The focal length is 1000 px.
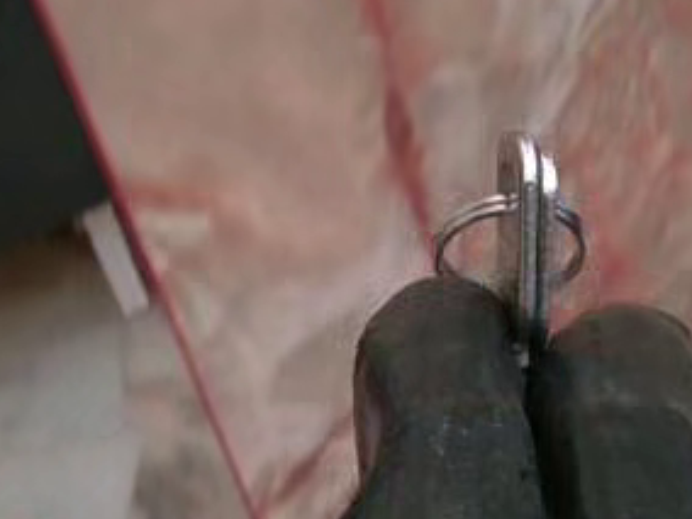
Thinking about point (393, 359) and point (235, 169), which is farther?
point (235, 169)

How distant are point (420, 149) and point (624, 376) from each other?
437 millimetres

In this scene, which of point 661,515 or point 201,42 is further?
point 201,42

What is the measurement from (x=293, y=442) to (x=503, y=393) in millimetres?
487

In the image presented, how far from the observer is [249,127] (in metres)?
0.458

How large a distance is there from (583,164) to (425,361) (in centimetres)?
51.3

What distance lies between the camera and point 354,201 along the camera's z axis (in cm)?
50.4

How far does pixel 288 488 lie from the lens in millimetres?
568

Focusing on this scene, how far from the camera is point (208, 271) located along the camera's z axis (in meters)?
0.480

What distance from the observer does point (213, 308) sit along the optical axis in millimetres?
490

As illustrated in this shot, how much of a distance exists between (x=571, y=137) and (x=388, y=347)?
0.493m

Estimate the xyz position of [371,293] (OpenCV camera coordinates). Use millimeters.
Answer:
(14, 19, 535)

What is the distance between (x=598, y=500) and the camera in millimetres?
64

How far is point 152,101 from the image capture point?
43.0 cm

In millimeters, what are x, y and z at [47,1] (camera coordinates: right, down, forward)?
(-113, -98, 394)

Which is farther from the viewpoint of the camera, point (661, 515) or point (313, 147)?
point (313, 147)

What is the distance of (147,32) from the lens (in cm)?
41.7

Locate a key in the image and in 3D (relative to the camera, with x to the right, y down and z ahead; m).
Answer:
(520, 222), at (0.016, -0.003, 0.091)
